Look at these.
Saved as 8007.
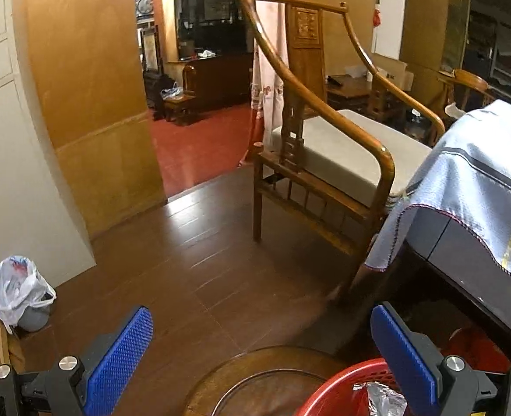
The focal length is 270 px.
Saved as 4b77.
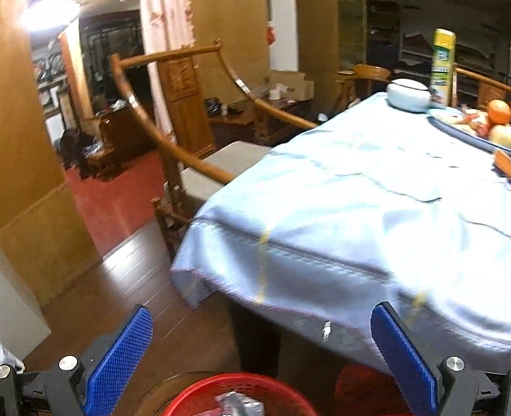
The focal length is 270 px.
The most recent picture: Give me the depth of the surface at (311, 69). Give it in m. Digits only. 2.22
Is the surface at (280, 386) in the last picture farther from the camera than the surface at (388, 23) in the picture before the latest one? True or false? False
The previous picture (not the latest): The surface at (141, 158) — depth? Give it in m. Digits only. 1.31
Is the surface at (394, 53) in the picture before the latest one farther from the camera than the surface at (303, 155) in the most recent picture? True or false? True
